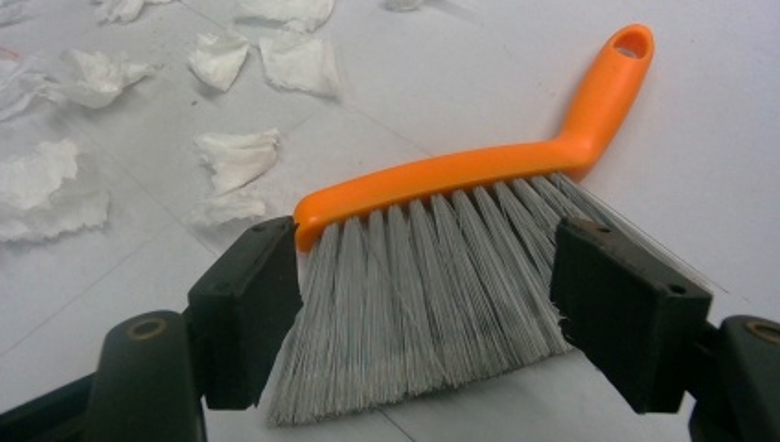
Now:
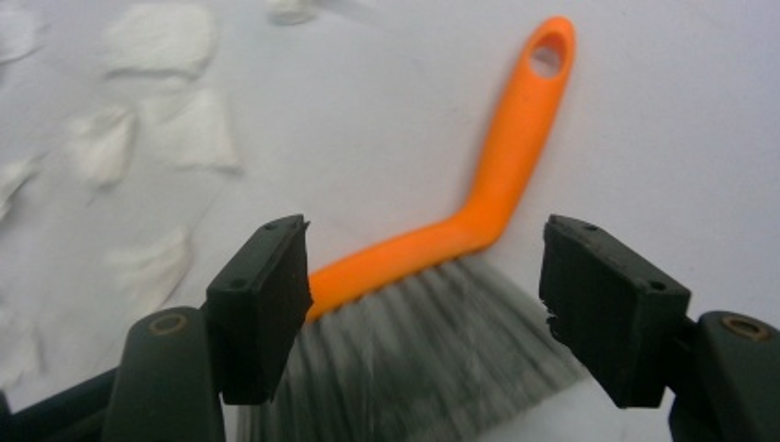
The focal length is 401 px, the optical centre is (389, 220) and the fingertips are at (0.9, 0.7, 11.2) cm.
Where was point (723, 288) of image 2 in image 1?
out of view
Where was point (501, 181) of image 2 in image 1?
[593, 123]
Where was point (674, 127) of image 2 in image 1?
[751, 123]
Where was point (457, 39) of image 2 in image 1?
[544, 36]
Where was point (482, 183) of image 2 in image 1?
[576, 120]
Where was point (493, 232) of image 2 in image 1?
[587, 161]
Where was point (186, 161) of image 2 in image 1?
[291, 85]
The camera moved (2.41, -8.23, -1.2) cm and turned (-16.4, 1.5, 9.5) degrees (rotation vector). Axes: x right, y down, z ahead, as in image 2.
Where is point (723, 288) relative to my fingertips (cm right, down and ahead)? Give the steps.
Same point in image 1: out of view, so can't triangulate
Depth ≈ 15.9 cm
Right of the camera ≈ 13.4 cm
Down from the camera ≈ 2.7 cm
Offset = (right, down, depth) - fingertips = (13.4, 2.7, 15.9) - (0.9, 0.7, 11.2) = (12.5, 2.0, 4.7) cm
Between the fingers? no
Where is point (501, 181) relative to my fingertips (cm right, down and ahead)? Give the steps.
Same point in image 1: (593, 123)
Lens distortion: small
Corrected for the turn = (593, 123) rotated by (16.4, -1.5, -9.5) degrees = (575, -46)
Shift in y = -46 - 181 = -227 px
Pixels from centre = -46 - 220 = -266 px
Depth = (focal length * move down - pixels from centre * move ahead) / shift = (401 * (-8.23) - (-266) * (-1.2)) / (-227) = (-3300.23 - 319.2) / (-227) = -3619.43 / (-227) = 15.9 cm
Right of the camera = (x - centre x) * depth / focal length = (501 - 389) * 15.9 / 401 = 4.4 cm
Down from the camera = (y - centre y) * depth / focal length = (181 - 220) * 15.9 / 401 = -1.5 cm
Offset = (right, down, depth) - fingertips = (4.4, -1.5, 15.9) - (0.9, 0.7, 11.2) = (3.5, -2.2, 4.7) cm
Between the fingers? no
